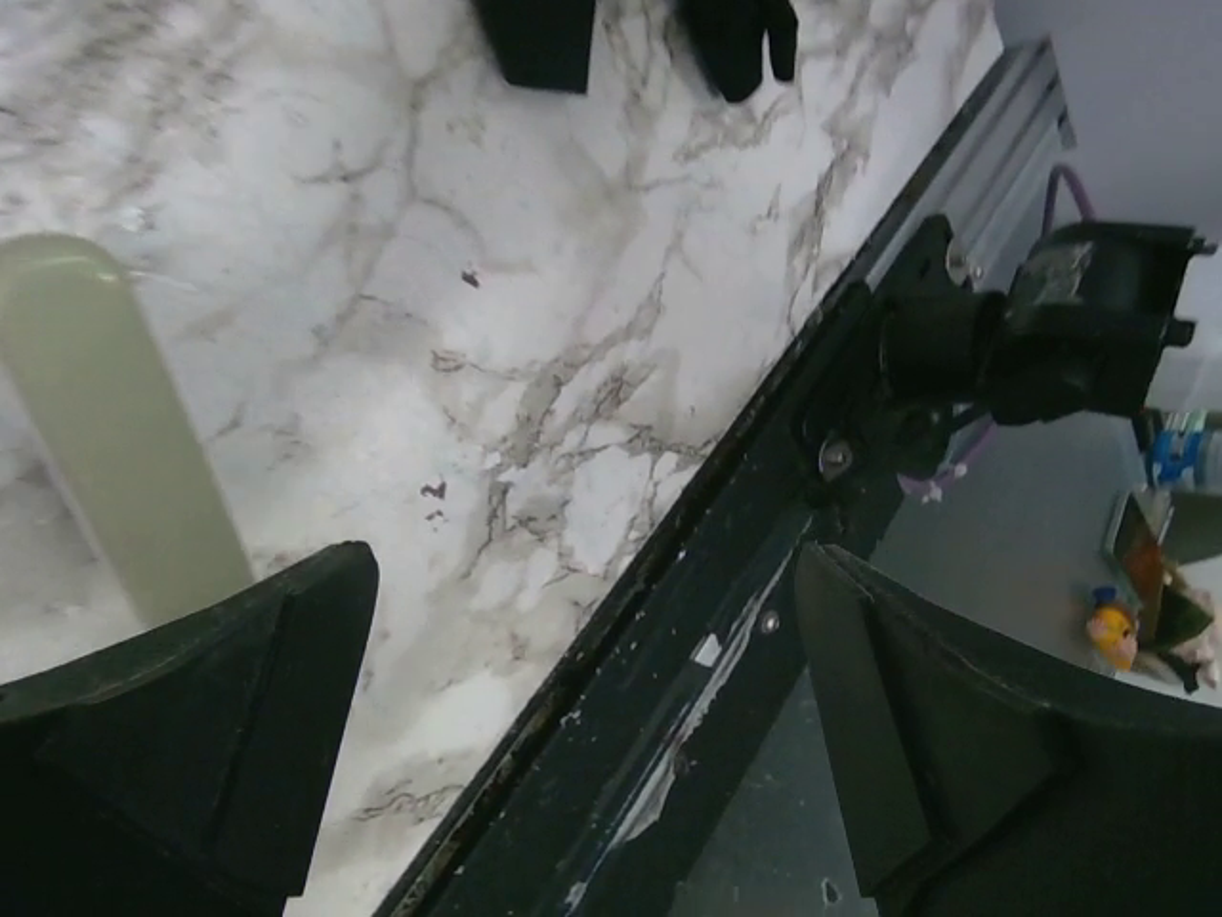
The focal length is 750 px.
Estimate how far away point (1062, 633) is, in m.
0.668
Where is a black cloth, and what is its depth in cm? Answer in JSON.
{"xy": [728, 29], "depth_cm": 31.4}
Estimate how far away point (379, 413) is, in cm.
25.6
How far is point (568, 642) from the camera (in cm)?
31.6
